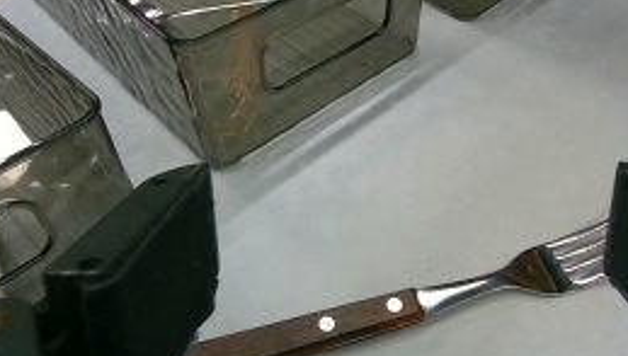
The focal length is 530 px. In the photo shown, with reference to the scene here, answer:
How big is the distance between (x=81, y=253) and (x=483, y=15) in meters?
0.331

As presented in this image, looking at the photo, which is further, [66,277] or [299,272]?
[299,272]

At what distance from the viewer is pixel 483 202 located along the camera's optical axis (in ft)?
0.796

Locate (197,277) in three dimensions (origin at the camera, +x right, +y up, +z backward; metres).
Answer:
(-0.019, -0.017, -0.092)

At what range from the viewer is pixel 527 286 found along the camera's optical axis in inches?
8.20

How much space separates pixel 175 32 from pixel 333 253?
19.2cm

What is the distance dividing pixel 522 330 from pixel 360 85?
159mm

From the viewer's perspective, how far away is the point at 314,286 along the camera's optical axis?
0.723 feet

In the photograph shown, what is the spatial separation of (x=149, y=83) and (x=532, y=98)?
20.6cm

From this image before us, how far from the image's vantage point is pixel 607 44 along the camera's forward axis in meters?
0.316

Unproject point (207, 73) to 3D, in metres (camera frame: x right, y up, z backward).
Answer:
(-0.043, 0.043, -0.221)

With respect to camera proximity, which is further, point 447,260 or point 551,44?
point 551,44

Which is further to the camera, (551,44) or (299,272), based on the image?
(551,44)

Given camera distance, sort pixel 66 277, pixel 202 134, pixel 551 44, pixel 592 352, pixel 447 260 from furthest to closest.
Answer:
pixel 551 44 → pixel 202 134 → pixel 447 260 → pixel 592 352 → pixel 66 277

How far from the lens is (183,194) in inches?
3.43

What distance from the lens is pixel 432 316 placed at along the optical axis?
0.675 feet

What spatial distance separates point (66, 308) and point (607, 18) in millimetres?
375

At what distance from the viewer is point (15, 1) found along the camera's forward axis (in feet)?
1.246

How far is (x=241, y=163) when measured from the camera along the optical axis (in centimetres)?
26.8

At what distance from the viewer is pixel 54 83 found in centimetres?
21.5

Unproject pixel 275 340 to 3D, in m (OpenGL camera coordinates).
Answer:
(-0.014, -0.059, -0.197)

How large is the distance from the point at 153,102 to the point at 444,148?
0.497 ft

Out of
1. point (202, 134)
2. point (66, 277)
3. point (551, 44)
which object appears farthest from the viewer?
point (551, 44)
